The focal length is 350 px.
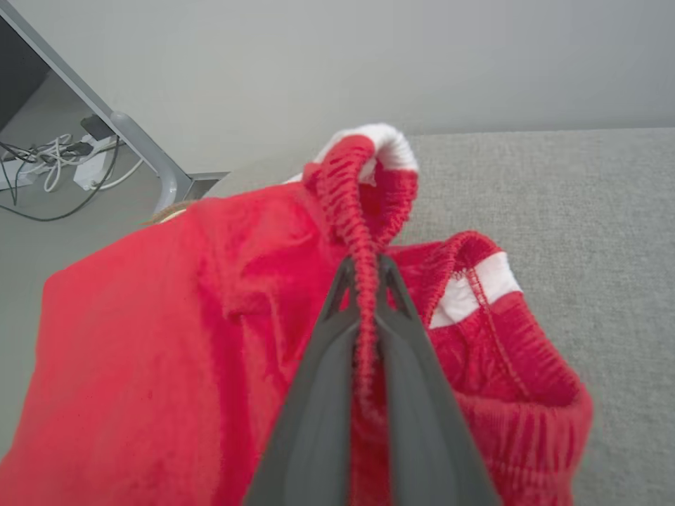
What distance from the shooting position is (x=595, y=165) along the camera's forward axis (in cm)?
16.9

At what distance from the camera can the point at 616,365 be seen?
11.7 cm

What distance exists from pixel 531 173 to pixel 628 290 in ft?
0.266

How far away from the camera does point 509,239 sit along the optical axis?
16.0 cm

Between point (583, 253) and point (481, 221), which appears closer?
point (583, 253)

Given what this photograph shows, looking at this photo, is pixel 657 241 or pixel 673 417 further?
pixel 657 241

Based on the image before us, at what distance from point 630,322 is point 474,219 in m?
0.081

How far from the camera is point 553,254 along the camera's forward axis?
0.487ft

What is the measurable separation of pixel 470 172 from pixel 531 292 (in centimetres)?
8.4

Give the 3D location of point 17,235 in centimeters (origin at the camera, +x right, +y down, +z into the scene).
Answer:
(-90.0, -4.9, 103.1)

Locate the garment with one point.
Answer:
(159, 338)

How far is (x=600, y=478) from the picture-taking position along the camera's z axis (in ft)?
0.338

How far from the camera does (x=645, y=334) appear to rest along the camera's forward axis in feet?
0.388

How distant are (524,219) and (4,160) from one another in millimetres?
1564

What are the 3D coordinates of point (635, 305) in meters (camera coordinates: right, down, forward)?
(0.120, 0.022, 0.125)

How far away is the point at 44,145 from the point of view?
114.2 cm

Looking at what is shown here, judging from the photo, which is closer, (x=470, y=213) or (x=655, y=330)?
(x=655, y=330)

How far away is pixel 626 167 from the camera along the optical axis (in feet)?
0.530
